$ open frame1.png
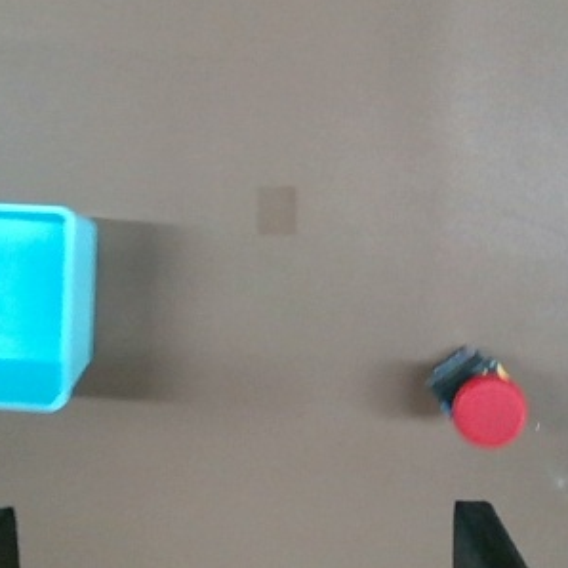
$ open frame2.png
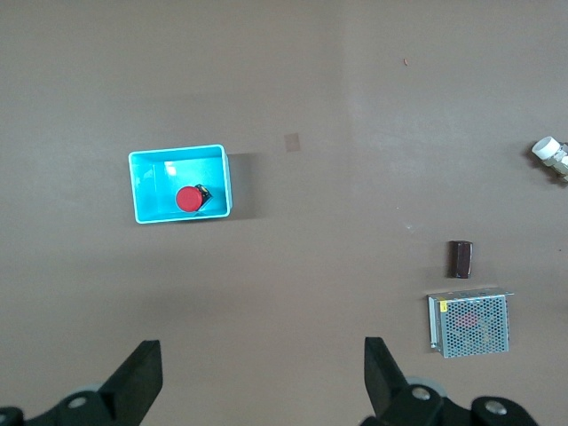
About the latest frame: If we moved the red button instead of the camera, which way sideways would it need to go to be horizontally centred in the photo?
Right.
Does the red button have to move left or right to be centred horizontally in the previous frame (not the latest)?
Left.
